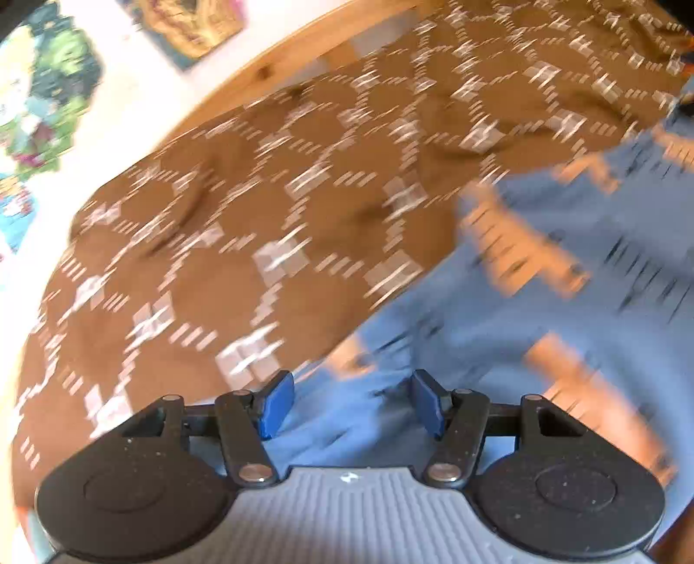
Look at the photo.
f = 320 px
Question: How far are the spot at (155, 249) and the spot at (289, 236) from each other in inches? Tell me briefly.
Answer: Looks like 4.4 in.

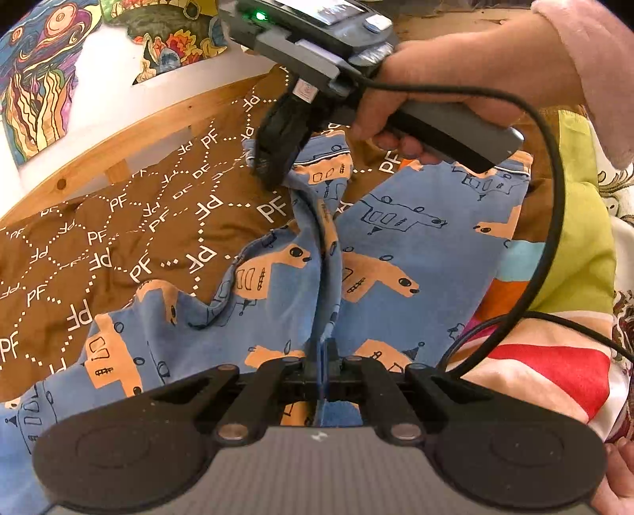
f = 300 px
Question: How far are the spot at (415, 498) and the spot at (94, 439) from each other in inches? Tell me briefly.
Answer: Looks like 2.8 in.

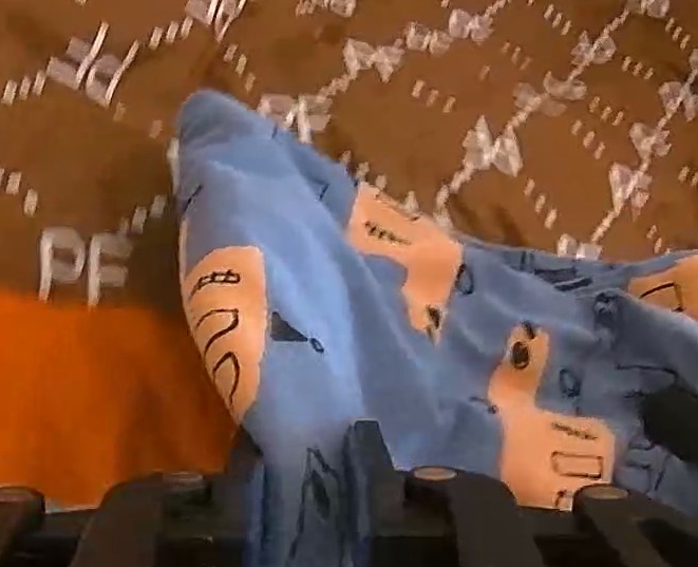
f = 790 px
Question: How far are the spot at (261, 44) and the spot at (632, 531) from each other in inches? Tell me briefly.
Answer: Looks like 13.0 in.

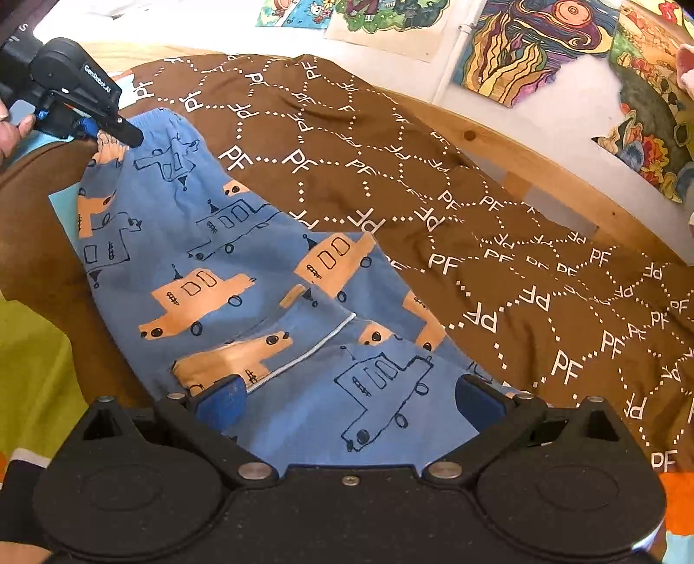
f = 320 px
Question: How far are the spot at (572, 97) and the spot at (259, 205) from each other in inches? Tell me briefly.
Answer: Looks like 23.6 in.

